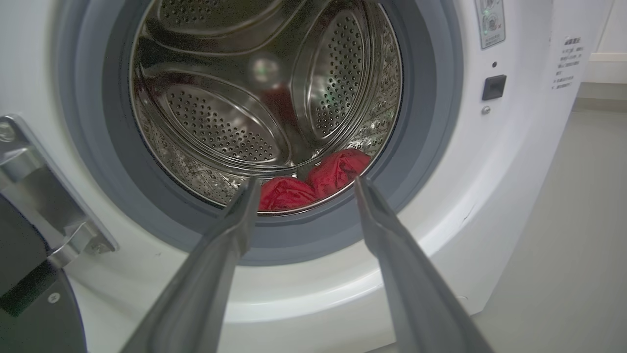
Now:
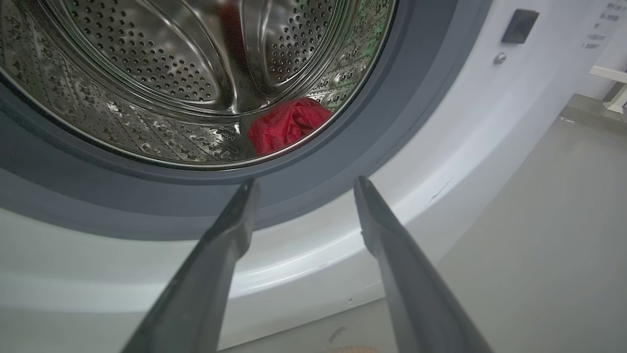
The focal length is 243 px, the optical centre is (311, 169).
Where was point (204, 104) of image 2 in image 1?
[268, 162]
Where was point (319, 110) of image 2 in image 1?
[360, 157]
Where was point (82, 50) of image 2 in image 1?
[183, 137]
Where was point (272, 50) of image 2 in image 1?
[316, 112]
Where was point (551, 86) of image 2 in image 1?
[539, 120]
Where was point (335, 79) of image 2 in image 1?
[371, 126]
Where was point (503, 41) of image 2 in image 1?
[484, 99]
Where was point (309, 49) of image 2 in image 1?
[346, 105]
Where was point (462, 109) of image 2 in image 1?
[467, 149]
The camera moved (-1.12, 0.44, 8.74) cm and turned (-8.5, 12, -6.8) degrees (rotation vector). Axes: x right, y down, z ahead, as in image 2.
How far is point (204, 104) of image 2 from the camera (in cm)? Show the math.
Same point in image 1: (268, 162)
Lens distortion: small
With the camera's turn undone = (268, 162) rotated by (8.5, -12, 6.8) degrees = (215, 115)
Parallax in x = 215 − 204 = 11 px
Pixels from centre = 215 − 311 = -96 px
Depth = (focal length × move right − pixels from centre × move ahead) ÷ parallax = (243 × (-1.12) − (-96) × 8.74) ÷ 11 = (-272.16 − (-839.04)) ÷ 11 = 566.88 ÷ 11 = 51.5 cm
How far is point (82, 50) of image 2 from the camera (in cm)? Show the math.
Same point in image 1: (183, 137)
Lens distortion: too large to triangulate
Depth by eye ≈ 39.6 cm
